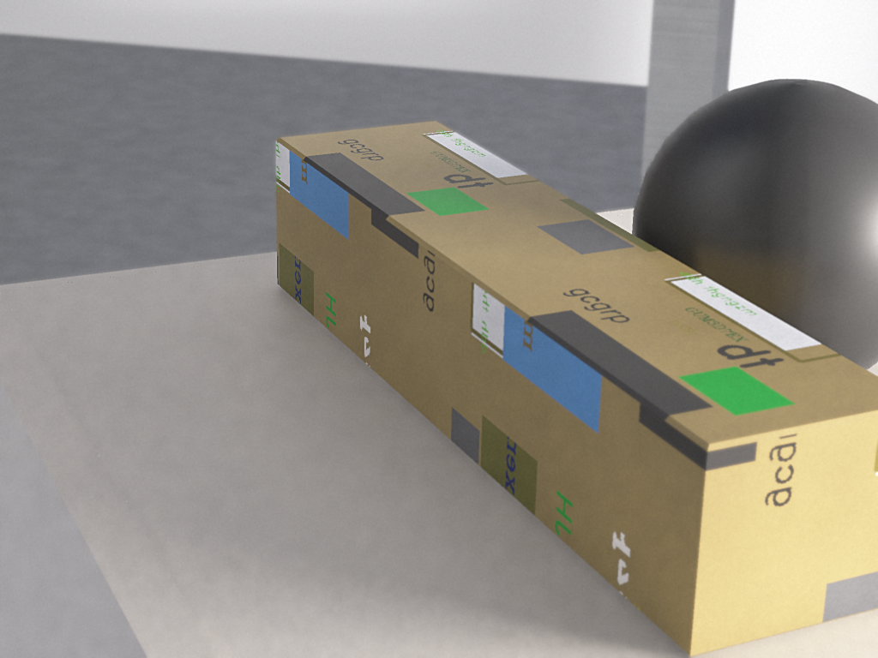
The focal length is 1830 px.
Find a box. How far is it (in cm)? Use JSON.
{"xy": [594, 379], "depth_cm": 31.3}
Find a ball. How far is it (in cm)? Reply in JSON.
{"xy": [777, 206], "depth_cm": 36.2}
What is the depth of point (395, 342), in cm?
39.0
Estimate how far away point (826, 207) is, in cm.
36.2
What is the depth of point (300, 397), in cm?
39.2
